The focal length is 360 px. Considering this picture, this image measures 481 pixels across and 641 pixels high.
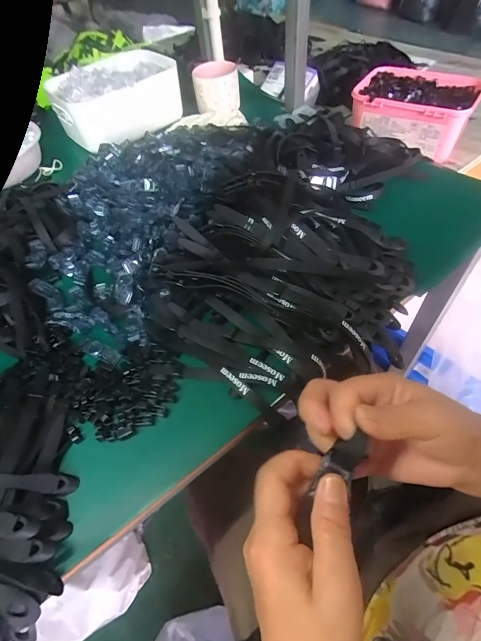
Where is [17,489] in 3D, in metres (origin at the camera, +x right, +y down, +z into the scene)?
(-0.183, 0.139, 0.293)

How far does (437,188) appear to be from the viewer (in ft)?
1.75

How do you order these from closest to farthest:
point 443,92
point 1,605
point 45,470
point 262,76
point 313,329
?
point 1,605 → point 45,470 → point 313,329 → point 443,92 → point 262,76

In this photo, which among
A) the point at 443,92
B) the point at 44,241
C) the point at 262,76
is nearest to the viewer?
the point at 44,241

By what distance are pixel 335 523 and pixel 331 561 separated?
0.060 ft

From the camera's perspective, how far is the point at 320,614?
172 millimetres

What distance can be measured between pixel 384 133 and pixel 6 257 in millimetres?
699

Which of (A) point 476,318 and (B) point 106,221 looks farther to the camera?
(A) point 476,318

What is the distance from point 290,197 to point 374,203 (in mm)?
154

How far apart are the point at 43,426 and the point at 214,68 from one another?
73.3 centimetres

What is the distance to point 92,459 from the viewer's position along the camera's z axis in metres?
0.33

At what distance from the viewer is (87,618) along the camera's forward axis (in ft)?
2.53

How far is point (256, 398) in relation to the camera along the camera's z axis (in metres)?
0.35

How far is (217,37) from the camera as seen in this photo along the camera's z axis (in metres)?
0.84

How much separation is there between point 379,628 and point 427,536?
4.37 inches

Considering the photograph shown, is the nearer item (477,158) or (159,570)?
(477,158)

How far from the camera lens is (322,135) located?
59.8 cm

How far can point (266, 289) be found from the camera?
40.3 cm

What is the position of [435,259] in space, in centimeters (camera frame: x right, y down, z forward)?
(24.5, -7.7, 45.0)

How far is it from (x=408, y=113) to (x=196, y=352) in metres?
0.60

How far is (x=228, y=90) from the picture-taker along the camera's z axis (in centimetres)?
73.8

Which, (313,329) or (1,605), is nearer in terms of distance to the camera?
(1,605)

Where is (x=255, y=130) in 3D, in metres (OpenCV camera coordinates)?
(0.027, -0.342, 0.642)
